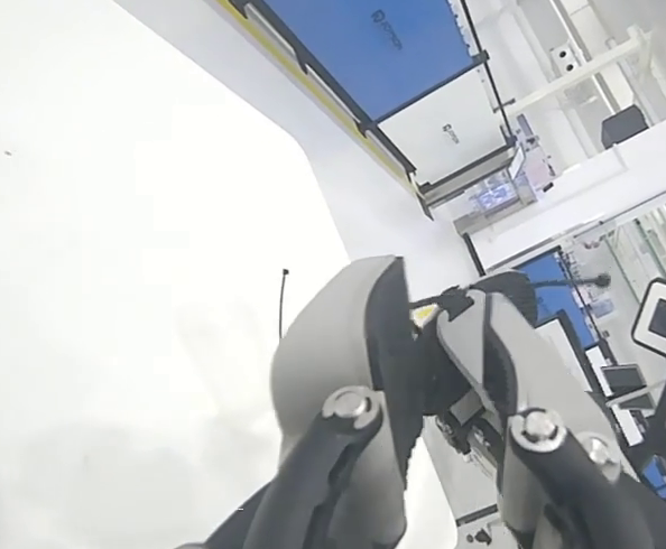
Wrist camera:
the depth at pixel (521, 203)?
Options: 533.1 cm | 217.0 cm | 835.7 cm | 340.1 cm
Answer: 340.1 cm
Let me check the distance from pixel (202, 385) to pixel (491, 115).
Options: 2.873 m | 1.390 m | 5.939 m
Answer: 2.873 m
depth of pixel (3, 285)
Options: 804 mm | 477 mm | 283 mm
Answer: 283 mm
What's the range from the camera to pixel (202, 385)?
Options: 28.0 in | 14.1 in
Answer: 14.1 in
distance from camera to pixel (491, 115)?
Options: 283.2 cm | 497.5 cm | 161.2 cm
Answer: 283.2 cm
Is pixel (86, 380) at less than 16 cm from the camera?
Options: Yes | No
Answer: No
